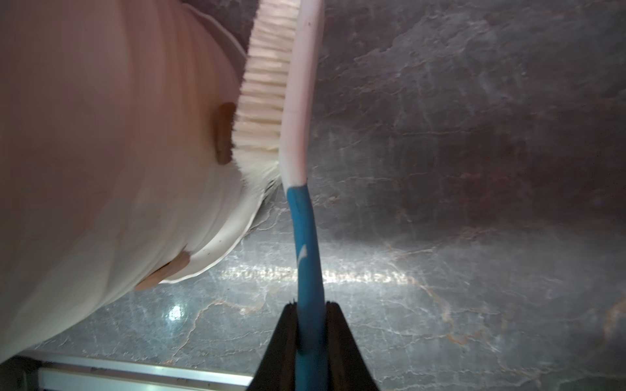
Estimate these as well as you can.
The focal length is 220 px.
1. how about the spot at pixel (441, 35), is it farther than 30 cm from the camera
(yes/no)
no
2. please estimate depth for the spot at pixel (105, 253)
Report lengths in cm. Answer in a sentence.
Along the camera's viewing axis, the spot at pixel (105, 253) is 7.7 cm out.
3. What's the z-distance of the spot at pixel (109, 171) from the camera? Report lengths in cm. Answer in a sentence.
The camera sees the spot at pixel (109, 171) at a depth of 6.8 cm.
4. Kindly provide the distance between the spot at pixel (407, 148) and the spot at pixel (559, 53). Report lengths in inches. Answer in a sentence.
The actual distance between the spot at pixel (407, 148) and the spot at pixel (559, 53) is close to 4.6 in.
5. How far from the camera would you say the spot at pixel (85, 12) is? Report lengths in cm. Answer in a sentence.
Measured from the camera, the spot at pixel (85, 12) is 6.1 cm away.
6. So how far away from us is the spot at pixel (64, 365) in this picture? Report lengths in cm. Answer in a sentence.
The spot at pixel (64, 365) appears at a camera distance of 23.4 cm.
